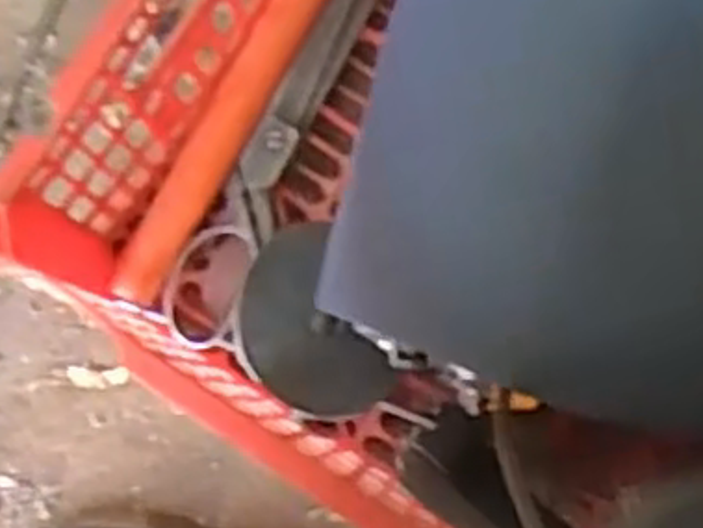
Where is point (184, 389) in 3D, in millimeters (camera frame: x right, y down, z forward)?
(-66, 50, 484)

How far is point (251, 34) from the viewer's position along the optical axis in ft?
1.999

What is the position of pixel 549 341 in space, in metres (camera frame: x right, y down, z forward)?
(0.087, 0.034, 0.541)

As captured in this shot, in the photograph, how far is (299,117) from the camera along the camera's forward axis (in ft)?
2.017

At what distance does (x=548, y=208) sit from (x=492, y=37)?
0.078 metres

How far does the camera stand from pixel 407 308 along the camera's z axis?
54.7 cm

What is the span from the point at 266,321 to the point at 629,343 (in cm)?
16.7

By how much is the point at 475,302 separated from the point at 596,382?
0.218 ft

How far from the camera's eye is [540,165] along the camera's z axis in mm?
542

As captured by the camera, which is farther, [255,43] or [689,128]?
[255,43]

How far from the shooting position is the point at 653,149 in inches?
20.91

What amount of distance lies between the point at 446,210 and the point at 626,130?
0.276 ft

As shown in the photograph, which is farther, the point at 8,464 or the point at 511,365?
the point at 8,464

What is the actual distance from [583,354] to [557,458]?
72 millimetres

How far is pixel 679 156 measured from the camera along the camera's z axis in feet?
1.733

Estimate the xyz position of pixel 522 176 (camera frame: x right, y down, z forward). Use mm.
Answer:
(75, -38, 542)

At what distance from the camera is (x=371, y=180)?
55.5cm

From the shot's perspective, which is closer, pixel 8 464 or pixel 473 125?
pixel 473 125

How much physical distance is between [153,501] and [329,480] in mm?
157

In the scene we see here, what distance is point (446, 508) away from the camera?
57.1 centimetres

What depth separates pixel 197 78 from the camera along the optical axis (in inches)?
23.61
